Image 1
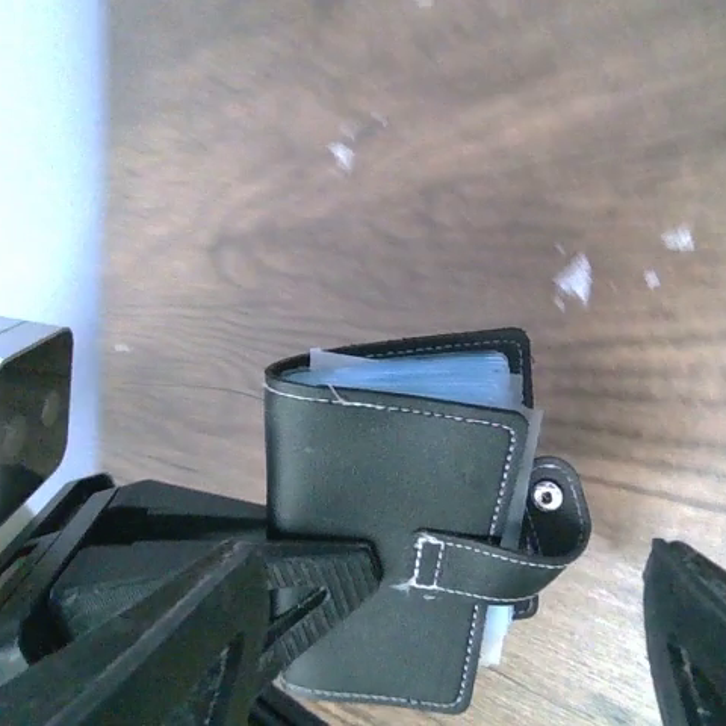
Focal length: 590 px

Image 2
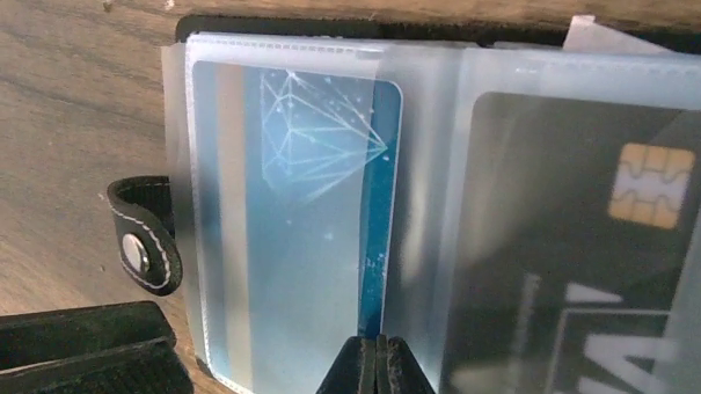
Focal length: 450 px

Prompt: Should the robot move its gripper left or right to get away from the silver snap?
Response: right

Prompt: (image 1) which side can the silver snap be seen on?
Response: right

